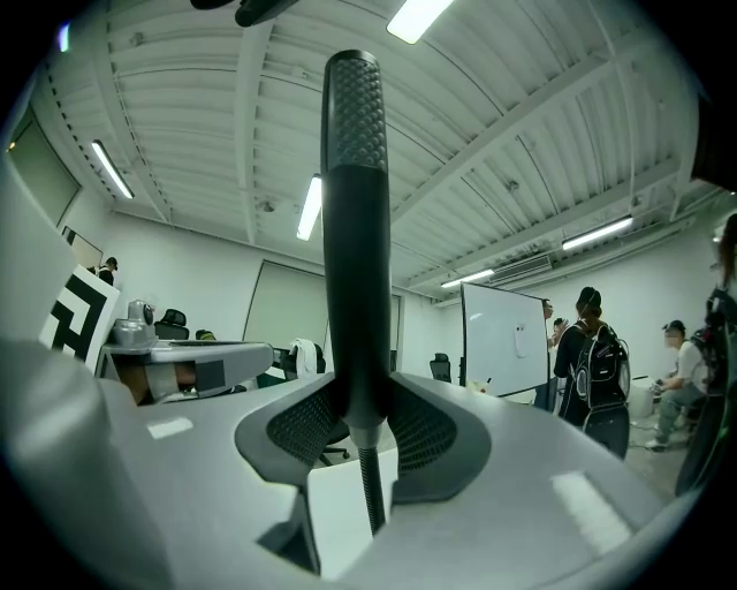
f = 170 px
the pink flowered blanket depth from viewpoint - not in frame
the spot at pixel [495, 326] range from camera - 1.15 m
